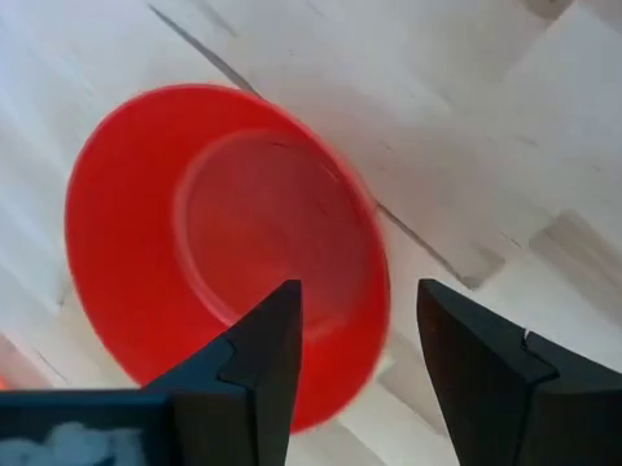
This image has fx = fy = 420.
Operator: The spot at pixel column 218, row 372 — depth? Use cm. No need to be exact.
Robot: 6 centimetres or so.
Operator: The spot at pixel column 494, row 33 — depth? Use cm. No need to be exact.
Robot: 13 centimetres or so.
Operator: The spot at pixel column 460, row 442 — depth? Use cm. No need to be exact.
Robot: 8 centimetres or so.
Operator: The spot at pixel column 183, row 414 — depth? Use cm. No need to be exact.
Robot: 4 centimetres or so.
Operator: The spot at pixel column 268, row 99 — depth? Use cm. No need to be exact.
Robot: 16 centimetres or so.
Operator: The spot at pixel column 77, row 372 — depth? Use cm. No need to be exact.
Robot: 25 centimetres or so.
